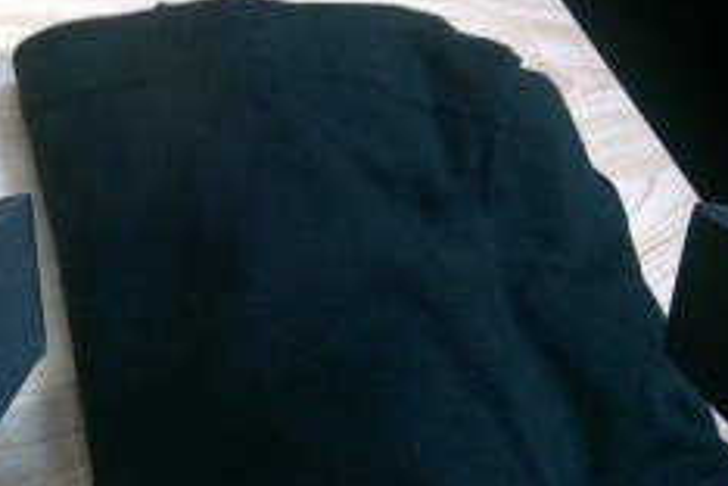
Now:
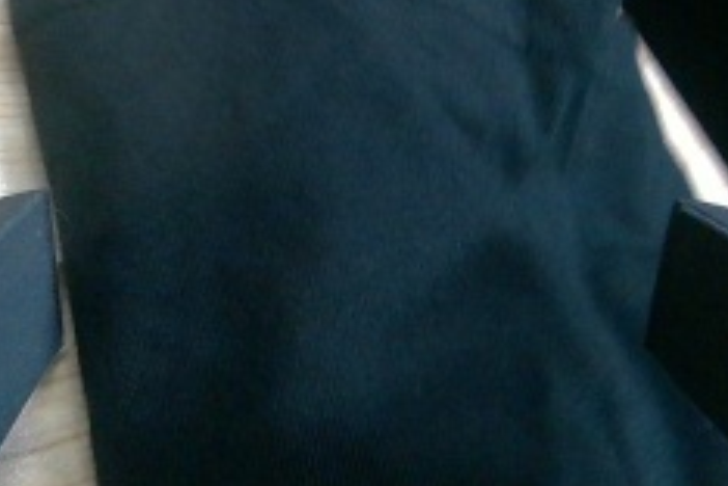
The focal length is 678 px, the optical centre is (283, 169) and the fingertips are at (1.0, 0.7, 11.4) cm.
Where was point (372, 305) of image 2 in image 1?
[286, 323]
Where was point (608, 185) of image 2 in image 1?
[529, 214]
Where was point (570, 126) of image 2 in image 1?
[484, 168]
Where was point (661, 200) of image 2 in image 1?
[583, 225]
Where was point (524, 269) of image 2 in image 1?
[420, 290]
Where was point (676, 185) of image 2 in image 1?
[601, 210]
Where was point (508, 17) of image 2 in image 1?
[418, 84]
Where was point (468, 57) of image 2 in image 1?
[382, 121]
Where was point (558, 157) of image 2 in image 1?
[477, 194]
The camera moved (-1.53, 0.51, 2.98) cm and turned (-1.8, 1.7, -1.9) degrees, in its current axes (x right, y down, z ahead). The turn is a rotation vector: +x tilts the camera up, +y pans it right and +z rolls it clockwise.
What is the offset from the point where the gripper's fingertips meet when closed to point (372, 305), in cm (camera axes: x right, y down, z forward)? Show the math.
Same point in image 1: (286, 323)
Lens distortion: small
Without the rotation = (286, 323) rotated by (1.8, -1.7, 1.9) degrees = (261, 300)
Disparity in x = 261 - 372 = -111 px
Pixels from centre = 261 - 283 = -22 px
Depth = (focal length * move right - pixels from centre * move ahead) / disparity = (678 * (-1.53) - (-22) * 2.98) / (-111) = (-1037.34 - (-65.56)) / (-111) = -971.78 / (-111) = 8.8 cm
Right of the camera = (x - centre x) * depth / focal length = (372 - 283) * 8.8 / 678 = 1.2 cm
Down from the camera = (y - centre y) * depth / focal length = (305 - 169) * 8.8 / 678 = 1.8 cm
From the fingertips = (right, down, depth) - fingertips = (1.2, 1.8, 8.8) - (1.0, 0.7, 11.4) = (0.2, 1.1, -2.6) cm
If I closed now, would that point be between the fingertips? maybe
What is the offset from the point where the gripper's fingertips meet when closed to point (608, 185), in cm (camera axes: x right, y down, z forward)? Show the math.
Same point in image 1: (529, 214)
Lens distortion: small
Without the rotation = (529, 214) rotated by (1.8, -1.7, 1.9) degrees = (505, 200)
Disparity in x = 505 - 608 = -103 px
Pixels from centre = 505 - 283 = 222 px
Depth = (focal length * move right - pixels from centre * move ahead) / disparity = (678 * (-1.53) - 222 * 2.98) / (-103) = (-1037.34 - 661.56) / (-103) = -1698.9 / (-103) = 16.5 cm
Right of the camera = (x - centre x) * depth / focal length = (608 - 283) * 16.5 / 678 = 7.9 cm
Down from the camera = (y - centre y) * depth / focal length = (185 - 169) * 16.5 / 678 = 0.4 cm
From the fingertips = (right, down, depth) - fingertips = (7.9, 0.4, 16.5) - (1.0, 0.7, 11.4) = (6.9, -0.3, 5.1) cm
If I closed now, would that point be between the fingertips? no
